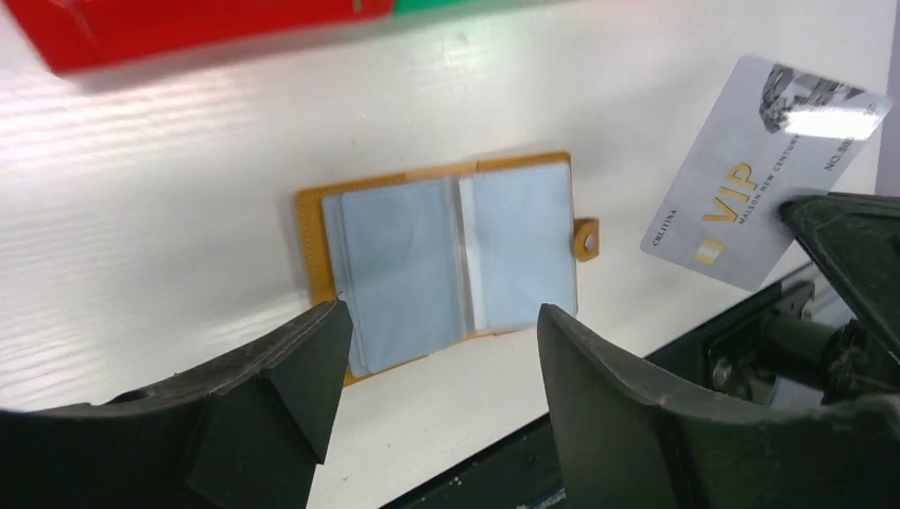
Is the pale VIP card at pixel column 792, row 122 at a distance of less than 300 mm from the tips of the gripper fingers? True or false? -> true
